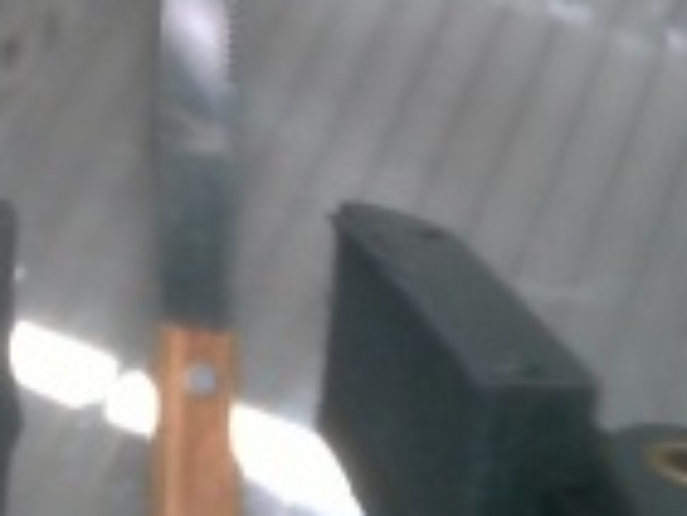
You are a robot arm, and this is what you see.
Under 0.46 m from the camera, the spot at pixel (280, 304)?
yes
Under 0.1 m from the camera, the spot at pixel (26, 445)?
no
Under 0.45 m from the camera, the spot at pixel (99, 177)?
yes
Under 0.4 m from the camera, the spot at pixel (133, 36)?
yes
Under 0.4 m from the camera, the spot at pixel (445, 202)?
yes
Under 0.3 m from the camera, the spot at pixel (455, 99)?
yes
